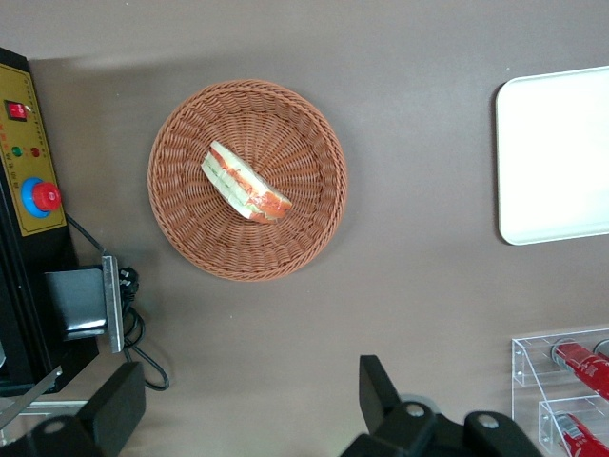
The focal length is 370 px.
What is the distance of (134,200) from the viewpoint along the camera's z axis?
59.8 cm

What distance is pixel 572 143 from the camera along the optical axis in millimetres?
590

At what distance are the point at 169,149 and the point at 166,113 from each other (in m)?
0.074

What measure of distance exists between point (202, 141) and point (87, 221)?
0.236 metres

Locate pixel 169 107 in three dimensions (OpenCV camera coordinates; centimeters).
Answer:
(-21.5, -19.8, 57.5)

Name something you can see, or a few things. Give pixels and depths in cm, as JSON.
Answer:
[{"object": "sandwich", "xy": [245, 184], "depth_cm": 48.6}, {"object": "basket", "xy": [182, 228], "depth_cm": 56.9}]

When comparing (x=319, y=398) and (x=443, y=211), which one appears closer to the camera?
(x=443, y=211)

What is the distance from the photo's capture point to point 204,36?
558 mm

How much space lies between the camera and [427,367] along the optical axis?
0.657 meters

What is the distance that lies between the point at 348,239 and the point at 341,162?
13.6 centimetres

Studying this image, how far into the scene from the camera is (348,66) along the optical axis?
0.568 m

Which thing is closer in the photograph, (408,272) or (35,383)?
(35,383)

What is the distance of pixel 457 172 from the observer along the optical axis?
0.598 m

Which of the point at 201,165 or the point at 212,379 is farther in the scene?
the point at 212,379

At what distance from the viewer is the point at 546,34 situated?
56.3 cm

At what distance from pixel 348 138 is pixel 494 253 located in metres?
0.314

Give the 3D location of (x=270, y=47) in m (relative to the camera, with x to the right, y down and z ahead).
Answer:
(-0.056, -0.285, 0.561)

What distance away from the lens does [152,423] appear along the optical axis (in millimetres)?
670
